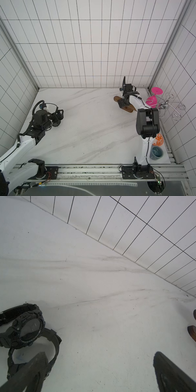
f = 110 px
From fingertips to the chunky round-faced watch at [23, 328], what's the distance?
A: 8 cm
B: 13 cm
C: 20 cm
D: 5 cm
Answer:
B
